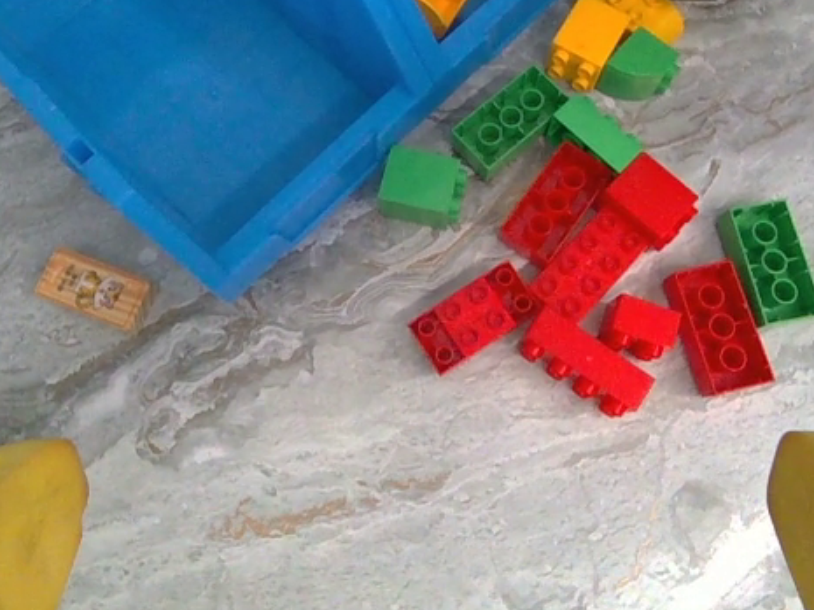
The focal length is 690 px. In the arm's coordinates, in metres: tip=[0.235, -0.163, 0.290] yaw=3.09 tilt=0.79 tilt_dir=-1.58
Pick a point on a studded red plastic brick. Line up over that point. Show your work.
Studded red plastic brick: pixel (722, 339)
Spot straight below the gripper: (446, 466)
Gap right in the image ≈ 0.140 m
Gap up in the image ≈ 0.060 m
Image right, in the arm's axes = (cos(yaw), sin(yaw)) = (cos(3.09), sin(3.09)) = (-0.999, 0.052)
Image up, in the arm's axes = (-sin(yaw), cos(yaw)) = (-0.052, -0.999)
Move = gap right × image right + gap up × image up = 0.140 × (-0.999, 0.052) + 0.060 × (-0.052, -0.999) = (-0.143, -0.053) m
Goal = tip + move = (0.235, -0.163) + (-0.143, -0.053) = (0.092, -0.216) m
Distance to move = √((-0.143)² + (-0.053)²) = 0.153 m
Lined up to begin with (within 0.02 m)? 0.153 ≥ 0.02, so no
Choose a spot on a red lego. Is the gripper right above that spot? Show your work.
Red lego: pixel (639, 325)
Spot straight below the gripper: (446, 466)
Gap right in the image ≈ 0.098 m
Gap up in the image ≈ 0.066 m
Image right, in the arm's axes = (cos(yaw), sin(yaw)) = (cos(3.09), sin(3.09)) = (-0.999, 0.052)
Image up, in the arm's axes = (-sin(yaw), cos(yaw)) = (-0.052, -0.999)
Move = gap right × image right + gap up × image up = 0.098 × (-0.999, 0.052) + 0.066 × (-0.052, -0.999) = (-0.101, -0.061) m
Goal = tip + move = (0.235, -0.163) + (-0.101, -0.061) = (0.134, -0.224) m
Distance to move = √((-0.101)² + (-0.061)²) = 0.118 m
Lined up (within 0.02 m)? 0.118 ≥ 0.02, so no
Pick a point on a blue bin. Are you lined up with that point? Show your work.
Blue bin: pixel (223, 56)
Spot straight below the gripper: (446, 466)
Gap right in the image ≈ -0.135 m
Gap up in the image ≈ 0.237 m
Image right, in the arm's axes = (cos(yaw), sin(yaw)) = (cos(3.09), sin(3.09)) = (-0.999, 0.052)
Image up, in the arm's axes = (-sin(yaw), cos(yaw)) = (-0.052, -0.999)
Move = gap right × image right + gap up × image up = -0.135 × (-0.999, 0.052) + 0.237 × (-0.052, -0.999) = (0.123, -0.244) m
Goal = tip + move = (0.235, -0.163) + (0.123, -0.244) = (0.358, -0.407) m
Distance to move = √(0.123² + (-0.244)²) = 0.273 m
Lined up (within 0.02 m)? 0.273 ≥ 0.02, so no
